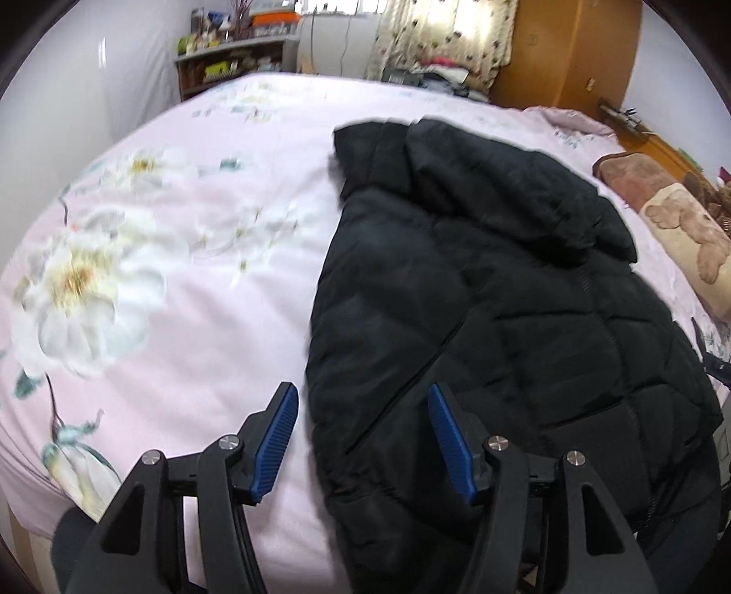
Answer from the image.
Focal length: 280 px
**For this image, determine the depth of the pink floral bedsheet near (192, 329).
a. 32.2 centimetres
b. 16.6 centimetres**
b

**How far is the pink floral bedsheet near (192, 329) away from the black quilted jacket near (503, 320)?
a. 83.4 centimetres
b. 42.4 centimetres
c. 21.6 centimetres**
c

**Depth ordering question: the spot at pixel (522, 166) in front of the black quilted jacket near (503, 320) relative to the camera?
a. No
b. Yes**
a

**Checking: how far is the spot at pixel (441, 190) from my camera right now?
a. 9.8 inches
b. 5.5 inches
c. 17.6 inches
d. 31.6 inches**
a

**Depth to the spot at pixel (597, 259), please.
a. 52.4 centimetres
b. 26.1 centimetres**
b

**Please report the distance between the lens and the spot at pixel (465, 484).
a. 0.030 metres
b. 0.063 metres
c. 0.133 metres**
b

